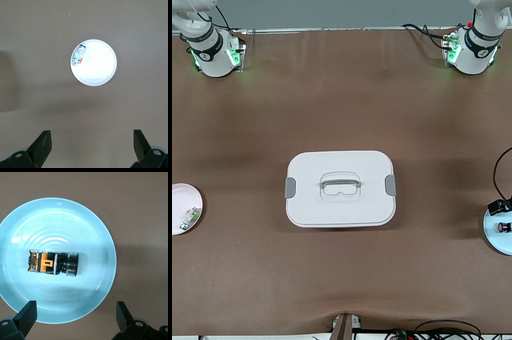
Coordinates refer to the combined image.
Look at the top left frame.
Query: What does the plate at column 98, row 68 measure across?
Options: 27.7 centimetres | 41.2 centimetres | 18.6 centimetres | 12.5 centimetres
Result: 18.6 centimetres
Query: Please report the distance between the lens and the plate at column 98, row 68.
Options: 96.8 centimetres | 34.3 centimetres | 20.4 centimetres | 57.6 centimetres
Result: 57.6 centimetres
